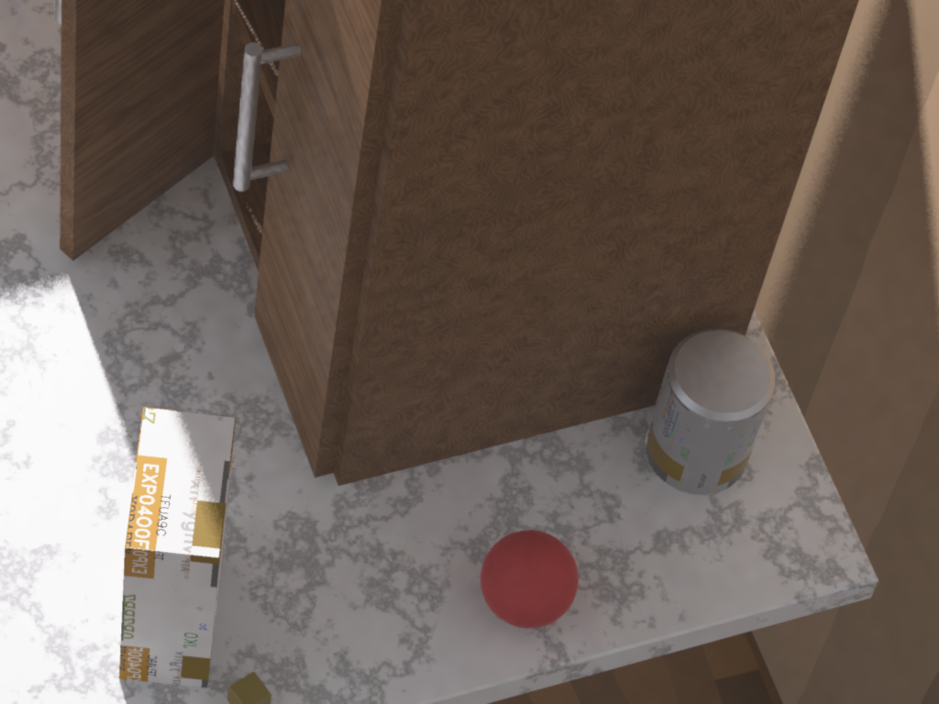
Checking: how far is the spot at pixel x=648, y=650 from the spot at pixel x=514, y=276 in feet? 1.0 feet
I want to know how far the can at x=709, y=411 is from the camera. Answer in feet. 7.2 feet
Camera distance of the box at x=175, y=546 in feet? 6.7 feet
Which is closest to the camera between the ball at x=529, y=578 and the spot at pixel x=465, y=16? The spot at pixel x=465, y=16
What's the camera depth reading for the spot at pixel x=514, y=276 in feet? 6.9 feet
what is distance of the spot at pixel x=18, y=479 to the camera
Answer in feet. 7.4 feet
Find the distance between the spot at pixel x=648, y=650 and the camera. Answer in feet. 7.4 feet
